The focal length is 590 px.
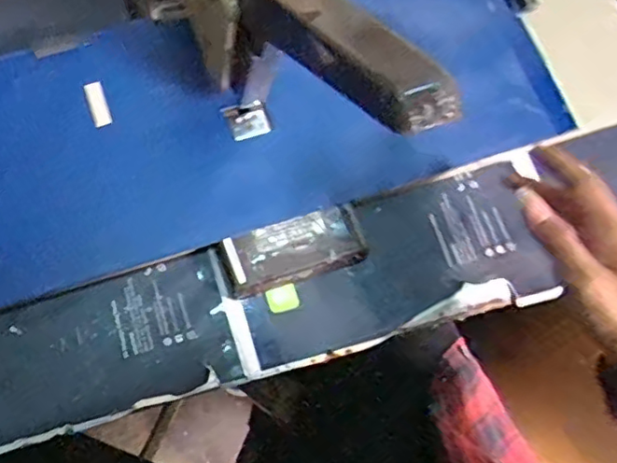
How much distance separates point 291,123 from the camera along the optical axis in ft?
1.653

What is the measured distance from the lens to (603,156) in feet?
2.015

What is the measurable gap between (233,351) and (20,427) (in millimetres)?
179

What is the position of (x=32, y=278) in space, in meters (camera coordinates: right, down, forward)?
(-0.226, 0.040, 0.447)

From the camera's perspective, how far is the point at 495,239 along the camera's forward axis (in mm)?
558

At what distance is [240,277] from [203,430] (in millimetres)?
839

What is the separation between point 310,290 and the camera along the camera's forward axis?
50.7cm

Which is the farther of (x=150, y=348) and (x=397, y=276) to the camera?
(x=397, y=276)

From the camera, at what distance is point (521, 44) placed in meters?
0.583

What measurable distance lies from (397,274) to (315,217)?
0.309 feet

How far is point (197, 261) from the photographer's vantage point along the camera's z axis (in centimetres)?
48.4

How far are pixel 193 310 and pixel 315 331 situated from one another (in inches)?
3.95

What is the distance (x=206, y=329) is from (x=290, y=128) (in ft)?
0.595

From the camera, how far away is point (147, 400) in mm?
450

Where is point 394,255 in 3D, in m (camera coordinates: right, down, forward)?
(0.066, 0.020, 0.540)

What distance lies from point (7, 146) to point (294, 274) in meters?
0.262

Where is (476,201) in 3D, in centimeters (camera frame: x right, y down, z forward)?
(13.6, -2.7, 56.4)

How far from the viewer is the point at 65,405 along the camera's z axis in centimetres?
43.6

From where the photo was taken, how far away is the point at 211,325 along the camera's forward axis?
1.567 feet
